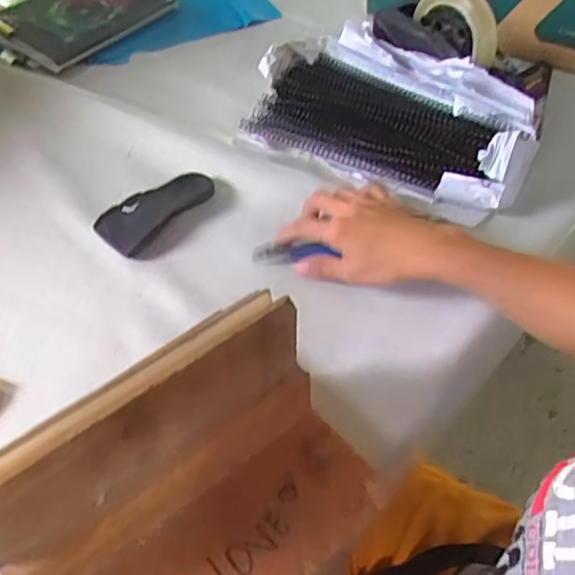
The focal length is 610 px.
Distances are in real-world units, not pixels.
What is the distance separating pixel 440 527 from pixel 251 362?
1.016 ft

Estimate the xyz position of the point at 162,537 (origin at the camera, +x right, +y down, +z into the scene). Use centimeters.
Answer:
(-7.8, 15.7, 38.0)

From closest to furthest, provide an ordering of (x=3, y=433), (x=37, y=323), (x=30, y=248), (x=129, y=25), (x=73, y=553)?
(x=73, y=553)
(x=3, y=433)
(x=37, y=323)
(x=30, y=248)
(x=129, y=25)

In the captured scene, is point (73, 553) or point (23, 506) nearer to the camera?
point (23, 506)

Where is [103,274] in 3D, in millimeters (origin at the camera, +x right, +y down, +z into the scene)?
(-166, -12, 545)

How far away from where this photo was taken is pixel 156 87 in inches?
28.93

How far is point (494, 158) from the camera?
53.0cm

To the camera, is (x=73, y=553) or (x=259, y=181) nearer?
(x=73, y=553)

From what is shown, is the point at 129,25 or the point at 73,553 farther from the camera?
the point at 129,25

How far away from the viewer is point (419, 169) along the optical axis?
1.959 ft

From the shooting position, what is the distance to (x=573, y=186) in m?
0.591

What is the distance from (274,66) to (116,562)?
1.722ft

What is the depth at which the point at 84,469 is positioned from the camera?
0.325m

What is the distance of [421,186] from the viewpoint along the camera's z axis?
594 millimetres

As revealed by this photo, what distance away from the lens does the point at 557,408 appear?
1313mm

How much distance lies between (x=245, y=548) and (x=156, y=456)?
82 mm

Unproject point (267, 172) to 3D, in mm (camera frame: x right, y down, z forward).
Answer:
(-21, -119, 626)

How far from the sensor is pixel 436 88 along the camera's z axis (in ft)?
1.988

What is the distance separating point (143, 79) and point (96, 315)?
359 millimetres

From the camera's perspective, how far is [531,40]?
0.722 metres

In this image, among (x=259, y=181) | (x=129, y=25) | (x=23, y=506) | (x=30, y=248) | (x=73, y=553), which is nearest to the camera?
(x=23, y=506)

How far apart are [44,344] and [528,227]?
45.1 centimetres

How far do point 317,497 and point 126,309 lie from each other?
0.233m
